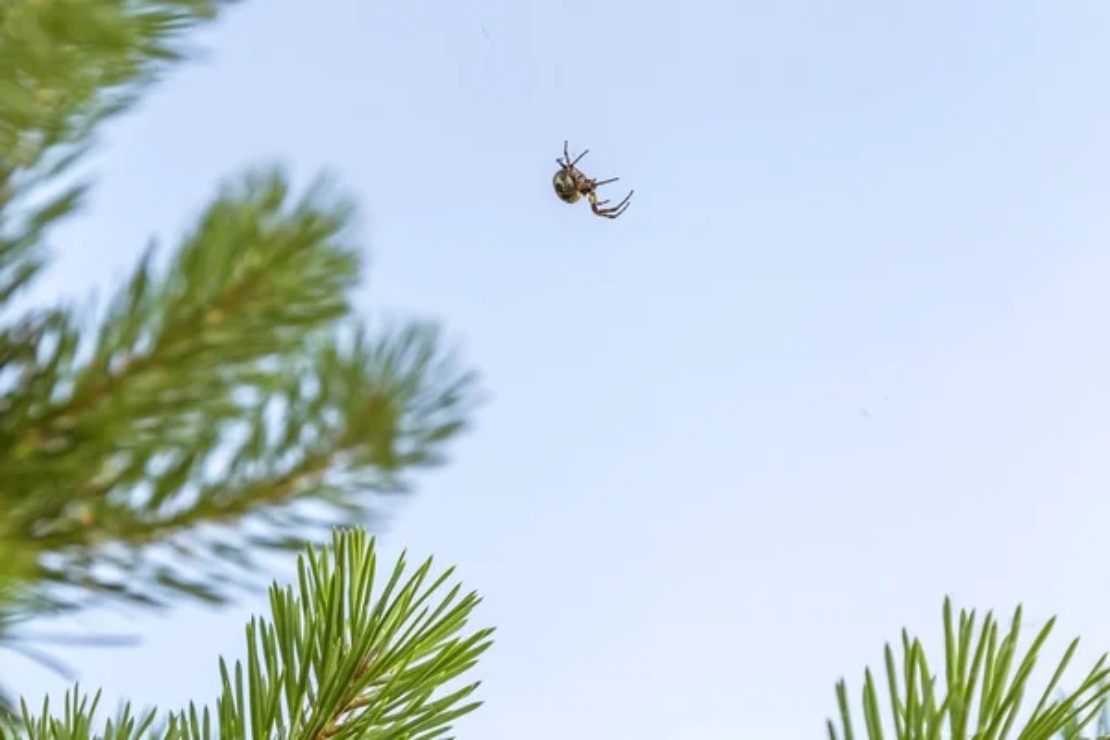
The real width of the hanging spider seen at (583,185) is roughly 1.1 cm.
